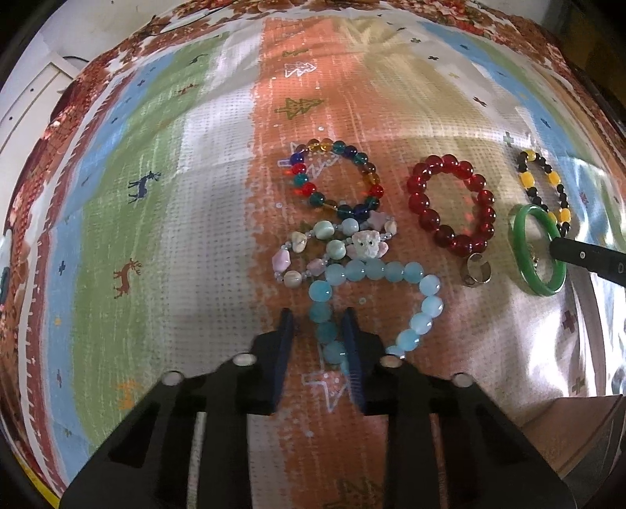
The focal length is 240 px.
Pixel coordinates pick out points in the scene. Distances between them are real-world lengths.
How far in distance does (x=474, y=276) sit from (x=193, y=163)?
214 millimetres

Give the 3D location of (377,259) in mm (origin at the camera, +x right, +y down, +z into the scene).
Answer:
(33, 0, 129)

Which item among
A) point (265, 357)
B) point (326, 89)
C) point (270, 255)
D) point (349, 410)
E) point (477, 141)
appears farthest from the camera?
point (326, 89)

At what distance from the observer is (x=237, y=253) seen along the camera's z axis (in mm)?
135

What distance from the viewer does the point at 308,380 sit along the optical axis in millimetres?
110

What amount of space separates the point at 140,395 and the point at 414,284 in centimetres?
18.3

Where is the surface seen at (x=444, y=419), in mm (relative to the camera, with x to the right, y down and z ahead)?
(42, 53, 58)

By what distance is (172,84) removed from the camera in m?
0.221

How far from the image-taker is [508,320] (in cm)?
11.2

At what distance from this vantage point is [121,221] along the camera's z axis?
0.490 ft

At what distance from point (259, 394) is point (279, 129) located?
0.585ft

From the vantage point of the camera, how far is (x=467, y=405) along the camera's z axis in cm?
5.2

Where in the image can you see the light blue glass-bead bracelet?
(376,298)

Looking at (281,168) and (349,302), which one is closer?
(349,302)

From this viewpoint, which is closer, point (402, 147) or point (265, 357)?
point (265, 357)

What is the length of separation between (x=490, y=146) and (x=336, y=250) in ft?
0.559

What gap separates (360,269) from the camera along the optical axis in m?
0.127

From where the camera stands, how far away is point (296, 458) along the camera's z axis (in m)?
0.094
